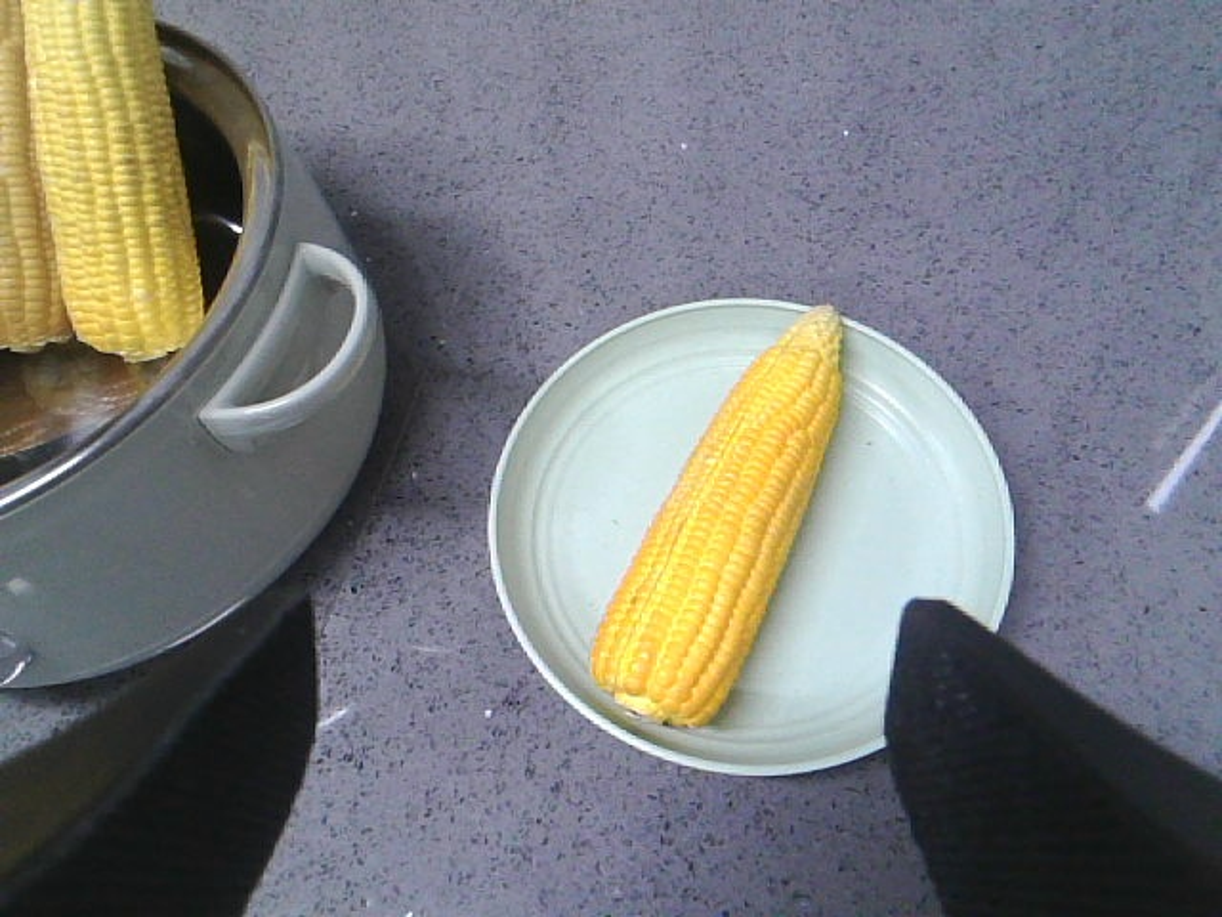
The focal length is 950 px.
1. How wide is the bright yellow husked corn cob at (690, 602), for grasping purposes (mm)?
Something like 48mm.
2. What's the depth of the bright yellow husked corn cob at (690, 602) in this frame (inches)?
The camera is 12.9in from the bright yellow husked corn cob at (690, 602).
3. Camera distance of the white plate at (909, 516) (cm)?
The camera is 37.4cm from the white plate at (909, 516).
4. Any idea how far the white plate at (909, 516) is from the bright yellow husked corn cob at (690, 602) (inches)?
Straight line: 4.1in.
